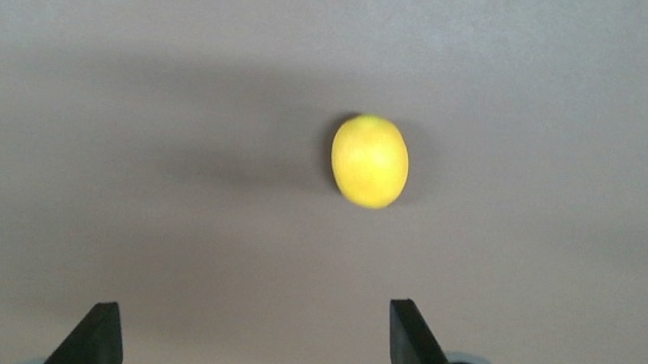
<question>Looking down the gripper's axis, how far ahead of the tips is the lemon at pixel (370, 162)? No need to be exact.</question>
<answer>~20 centimetres</answer>
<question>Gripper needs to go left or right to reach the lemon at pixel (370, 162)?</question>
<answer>Right</answer>
